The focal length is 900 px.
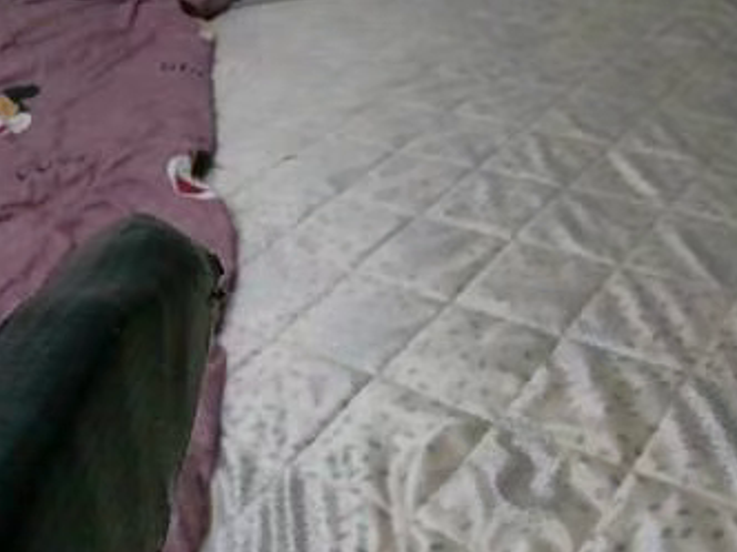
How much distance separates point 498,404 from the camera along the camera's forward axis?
60.7 cm

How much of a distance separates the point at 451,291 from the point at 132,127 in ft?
1.492

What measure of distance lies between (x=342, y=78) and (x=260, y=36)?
0.210m

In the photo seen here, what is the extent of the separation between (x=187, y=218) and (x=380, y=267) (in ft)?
0.636

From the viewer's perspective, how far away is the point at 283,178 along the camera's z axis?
901 millimetres

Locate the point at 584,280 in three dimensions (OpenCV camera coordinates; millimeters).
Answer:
(173, 4, 701)

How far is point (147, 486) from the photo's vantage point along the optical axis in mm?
83

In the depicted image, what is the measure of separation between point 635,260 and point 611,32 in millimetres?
494

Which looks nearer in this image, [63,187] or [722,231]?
[722,231]

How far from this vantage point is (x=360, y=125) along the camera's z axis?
0.971 meters

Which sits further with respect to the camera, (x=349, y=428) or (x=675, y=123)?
(x=675, y=123)

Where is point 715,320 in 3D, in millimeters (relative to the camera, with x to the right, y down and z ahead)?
(255, 33, 641)

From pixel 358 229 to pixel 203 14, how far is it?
24.18 inches

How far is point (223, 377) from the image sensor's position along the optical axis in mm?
671

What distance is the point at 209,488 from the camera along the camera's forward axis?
0.585 meters

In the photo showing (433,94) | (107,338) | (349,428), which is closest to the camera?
(107,338)

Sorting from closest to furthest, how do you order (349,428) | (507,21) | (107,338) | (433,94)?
(107,338), (349,428), (433,94), (507,21)

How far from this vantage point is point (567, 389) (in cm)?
60.8

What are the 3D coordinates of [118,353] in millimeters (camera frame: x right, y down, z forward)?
(-20, 6, 75)

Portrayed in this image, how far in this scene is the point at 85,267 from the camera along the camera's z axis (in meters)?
0.085

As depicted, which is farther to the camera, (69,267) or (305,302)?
(305,302)

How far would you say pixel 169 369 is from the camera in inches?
3.43

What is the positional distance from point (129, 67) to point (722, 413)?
833 mm
